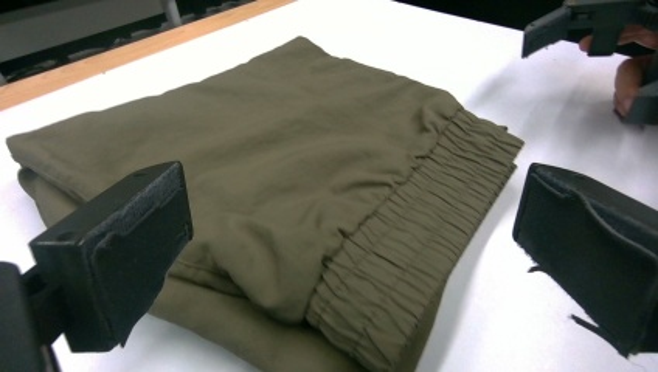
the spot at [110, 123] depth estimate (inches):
9
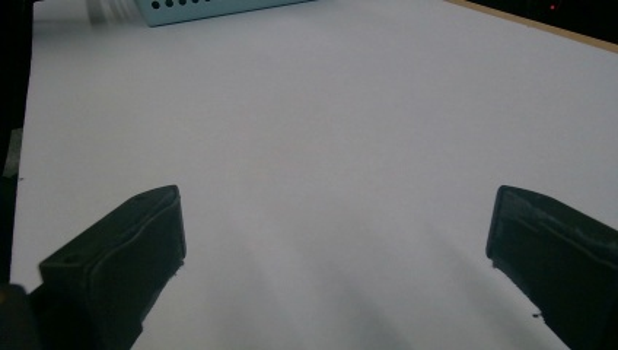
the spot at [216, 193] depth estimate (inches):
7
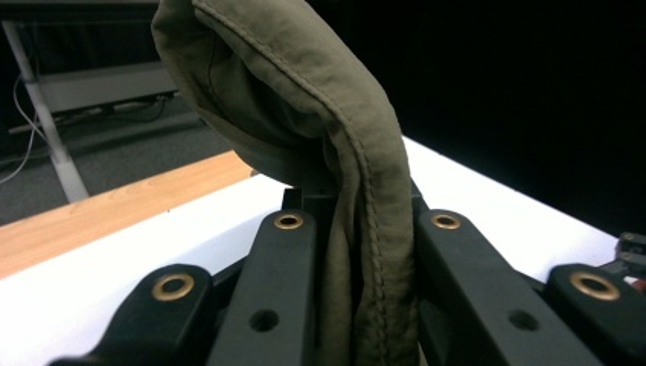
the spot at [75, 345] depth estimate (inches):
10
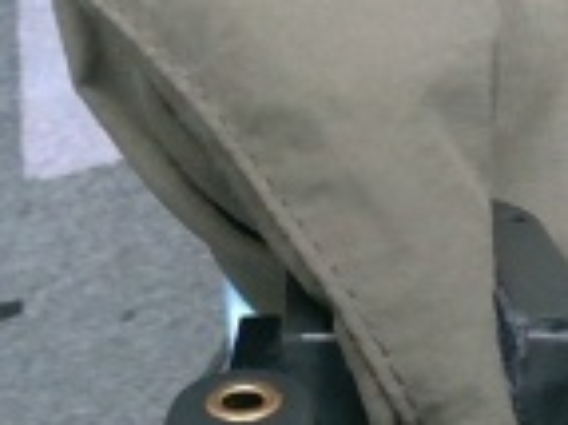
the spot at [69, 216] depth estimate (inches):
40
